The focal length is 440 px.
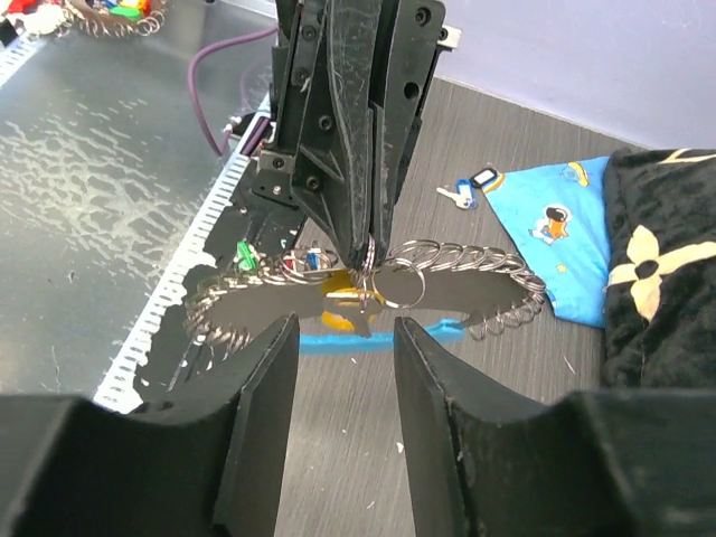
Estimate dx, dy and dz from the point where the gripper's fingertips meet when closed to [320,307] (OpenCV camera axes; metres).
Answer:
(-0.011, -0.003, 0.039)

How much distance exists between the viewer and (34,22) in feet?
2.145

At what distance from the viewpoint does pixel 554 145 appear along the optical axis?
710 mm

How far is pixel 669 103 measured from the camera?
0.715m

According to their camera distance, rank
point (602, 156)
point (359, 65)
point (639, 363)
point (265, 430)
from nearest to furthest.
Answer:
1. point (265, 430)
2. point (359, 65)
3. point (639, 363)
4. point (602, 156)

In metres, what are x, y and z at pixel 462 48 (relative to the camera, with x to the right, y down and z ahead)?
(0.186, -0.379, 0.735)

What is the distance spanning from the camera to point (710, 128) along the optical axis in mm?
728

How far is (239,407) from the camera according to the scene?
7.6cm

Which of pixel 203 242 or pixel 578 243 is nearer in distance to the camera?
pixel 203 242

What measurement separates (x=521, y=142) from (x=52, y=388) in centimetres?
71.6

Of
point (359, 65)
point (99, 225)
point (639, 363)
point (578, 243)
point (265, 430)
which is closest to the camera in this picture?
point (265, 430)

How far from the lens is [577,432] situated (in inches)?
1.42

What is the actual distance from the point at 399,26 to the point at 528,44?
63.7cm

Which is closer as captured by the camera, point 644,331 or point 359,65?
point 359,65

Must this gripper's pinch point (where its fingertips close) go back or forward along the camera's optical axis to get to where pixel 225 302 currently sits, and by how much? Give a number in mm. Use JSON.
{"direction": "forward", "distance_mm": 36}

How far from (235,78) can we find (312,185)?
54.3 cm

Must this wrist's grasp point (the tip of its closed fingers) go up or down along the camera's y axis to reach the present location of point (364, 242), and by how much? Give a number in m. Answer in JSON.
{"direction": "up", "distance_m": 0.030}

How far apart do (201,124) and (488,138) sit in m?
0.436

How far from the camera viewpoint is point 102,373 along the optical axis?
463 mm

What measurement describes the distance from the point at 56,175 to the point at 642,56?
2.813 feet

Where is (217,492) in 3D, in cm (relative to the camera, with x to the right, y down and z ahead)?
(-2.0, 3.2, 6.4)

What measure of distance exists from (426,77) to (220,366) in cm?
15.6

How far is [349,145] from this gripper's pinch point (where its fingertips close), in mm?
73

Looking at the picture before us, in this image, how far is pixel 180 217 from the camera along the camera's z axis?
0.555 m

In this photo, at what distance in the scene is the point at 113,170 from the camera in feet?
1.871

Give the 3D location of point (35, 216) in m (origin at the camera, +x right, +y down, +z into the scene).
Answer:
(-0.385, -0.069, 0.528)

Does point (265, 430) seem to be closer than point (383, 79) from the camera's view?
Yes
